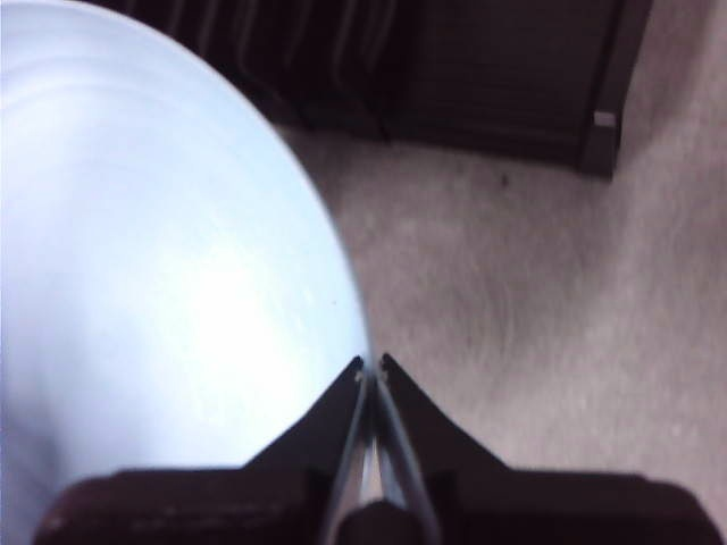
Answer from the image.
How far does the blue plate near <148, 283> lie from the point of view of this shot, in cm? About 17.2 centimeters
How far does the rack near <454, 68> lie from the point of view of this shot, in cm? About 27.0 centimeters
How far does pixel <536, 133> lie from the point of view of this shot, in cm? About 24.1 centimeters
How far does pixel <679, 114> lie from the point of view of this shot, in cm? About 23.2 centimeters
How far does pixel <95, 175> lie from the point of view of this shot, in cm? About 16.9 centimeters
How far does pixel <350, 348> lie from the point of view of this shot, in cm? About 14.7 centimeters
